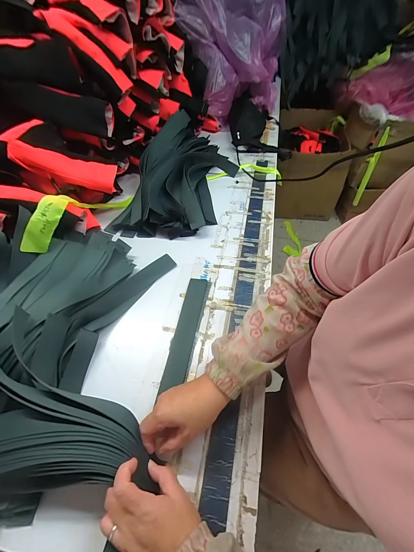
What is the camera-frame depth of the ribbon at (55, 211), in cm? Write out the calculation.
Edges: (30, 252), (131, 197)
Real size across the view ≈ 29.1 cm
Size in pixels = √((131 - 30)² + (252 - 197)²) = 115 px
Focal length ≈ 250 px
Depth = focal length · real size / size in pixels = 250 · 29.1 / 115 = 63.3 cm
